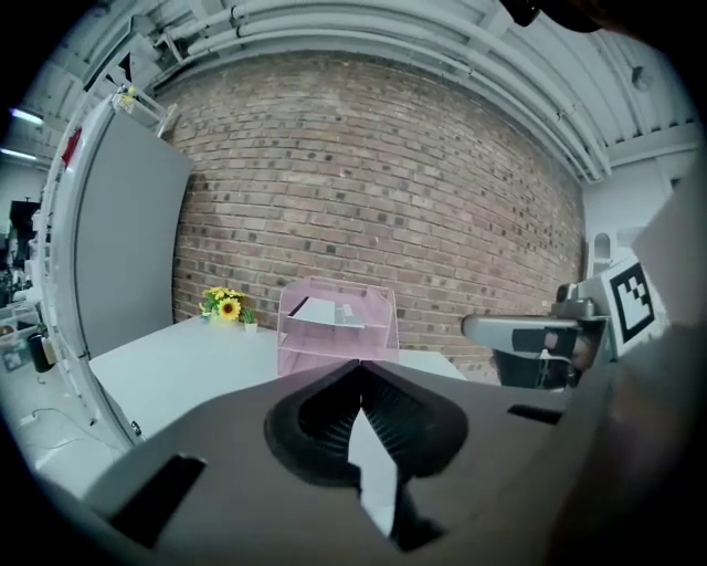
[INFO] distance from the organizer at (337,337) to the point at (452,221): 73.4 cm.
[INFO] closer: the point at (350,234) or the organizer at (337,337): The organizer at (337,337).
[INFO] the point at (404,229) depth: 69.7 cm.
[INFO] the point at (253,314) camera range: 63.2 cm.
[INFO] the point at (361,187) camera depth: 66.2 cm.
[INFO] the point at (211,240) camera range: 62.9 cm.
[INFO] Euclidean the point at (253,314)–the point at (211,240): 41.4 cm.
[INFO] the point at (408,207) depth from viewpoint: 68.7 cm.
